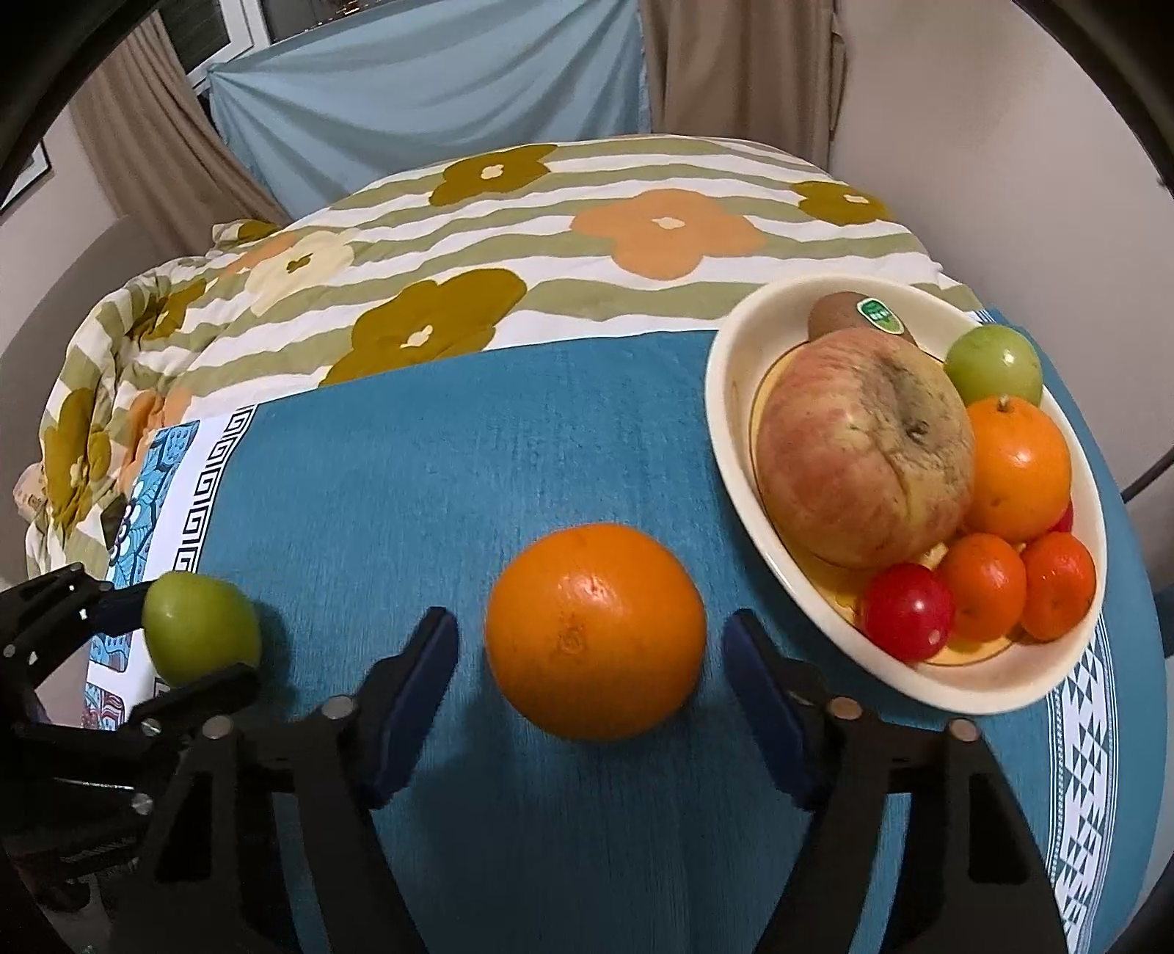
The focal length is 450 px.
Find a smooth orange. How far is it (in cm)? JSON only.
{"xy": [596, 632], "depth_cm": 9.7}
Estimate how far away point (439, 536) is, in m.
0.164
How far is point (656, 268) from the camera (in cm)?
54.1
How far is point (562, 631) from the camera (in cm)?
9.8
